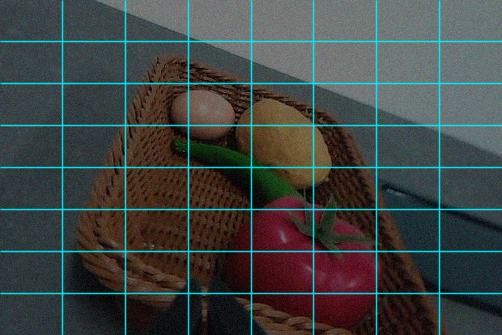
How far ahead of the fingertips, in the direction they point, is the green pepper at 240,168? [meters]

Depth-wise, along the approach, the green pepper at 240,168 lies in front of the fingers by 0.240 meters.

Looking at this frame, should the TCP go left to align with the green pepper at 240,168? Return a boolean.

false

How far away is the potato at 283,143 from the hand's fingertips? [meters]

Distance from the claw tips to the potato at 283,143 is estimated at 0.263 meters.

